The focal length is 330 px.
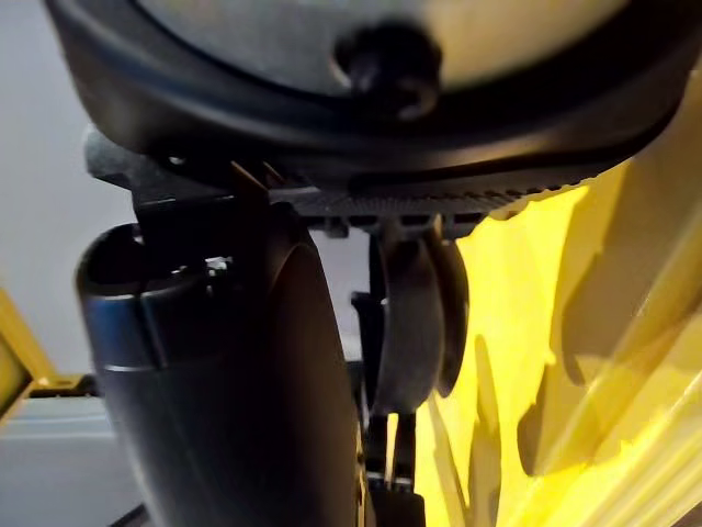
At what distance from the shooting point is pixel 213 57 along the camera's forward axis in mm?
48

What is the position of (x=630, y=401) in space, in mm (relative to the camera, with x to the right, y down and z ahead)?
(104, 50, 126)

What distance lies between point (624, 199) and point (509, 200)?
0.057m

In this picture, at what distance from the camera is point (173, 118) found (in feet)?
0.174

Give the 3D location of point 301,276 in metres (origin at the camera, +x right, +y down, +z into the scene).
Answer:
(-0.012, 0.001, 0.069)

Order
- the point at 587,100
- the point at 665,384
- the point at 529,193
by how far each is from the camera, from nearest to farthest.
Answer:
the point at 587,100, the point at 529,193, the point at 665,384

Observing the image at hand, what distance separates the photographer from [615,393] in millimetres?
128

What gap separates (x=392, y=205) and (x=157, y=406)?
5.7 cm

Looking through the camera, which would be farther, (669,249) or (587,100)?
(669,249)

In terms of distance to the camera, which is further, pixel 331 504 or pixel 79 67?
pixel 331 504

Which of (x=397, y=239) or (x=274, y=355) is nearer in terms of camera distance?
(x=274, y=355)

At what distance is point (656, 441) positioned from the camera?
117 mm

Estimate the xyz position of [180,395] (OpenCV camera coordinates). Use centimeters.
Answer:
(-2.9, 2.0, 5.4)

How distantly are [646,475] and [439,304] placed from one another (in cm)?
10.2

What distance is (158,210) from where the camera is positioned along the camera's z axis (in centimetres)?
6.0

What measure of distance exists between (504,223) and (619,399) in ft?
0.275

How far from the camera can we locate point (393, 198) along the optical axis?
0.228ft

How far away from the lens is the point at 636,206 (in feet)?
0.322

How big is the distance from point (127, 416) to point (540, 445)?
134 mm

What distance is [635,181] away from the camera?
97 mm

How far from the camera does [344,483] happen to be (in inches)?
3.15

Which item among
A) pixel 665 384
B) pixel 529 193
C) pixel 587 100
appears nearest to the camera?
pixel 587 100

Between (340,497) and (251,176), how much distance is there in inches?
2.93
